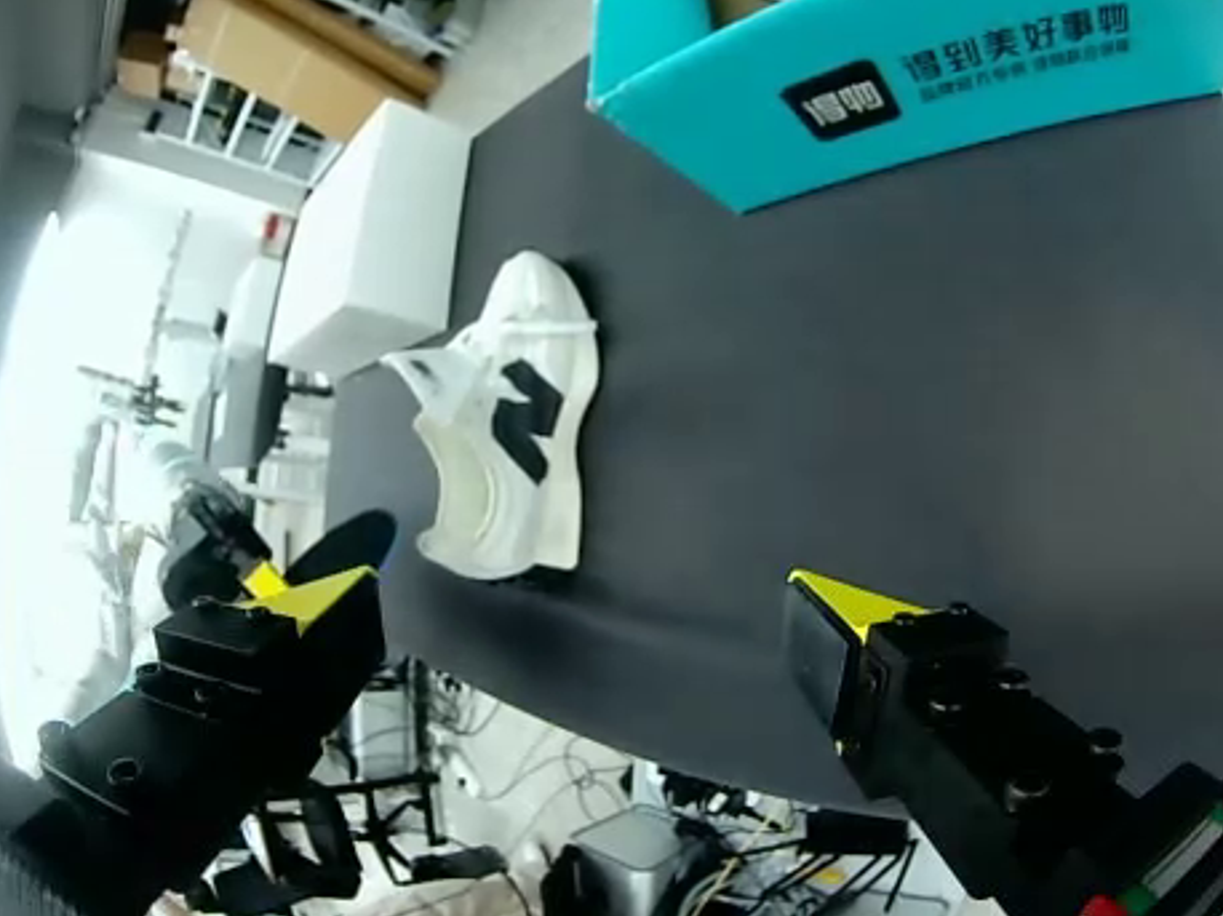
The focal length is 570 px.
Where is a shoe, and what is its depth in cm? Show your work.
Position in the image: (508, 391)
Opposite edges: (483, 314), (530, 566)
Span in the image = √((530 - 483)² + (566 - 314)²) = 256 px
Actual span ≈ 20.9 cm
Distance = focal length · actual span / span in the image = 570 · 20.9 / 256 = 46.5 cm
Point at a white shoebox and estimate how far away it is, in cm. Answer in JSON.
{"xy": [364, 292], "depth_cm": 60.6}
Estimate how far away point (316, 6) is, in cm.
253.6
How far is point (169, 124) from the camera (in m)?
3.589
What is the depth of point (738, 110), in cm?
28.6
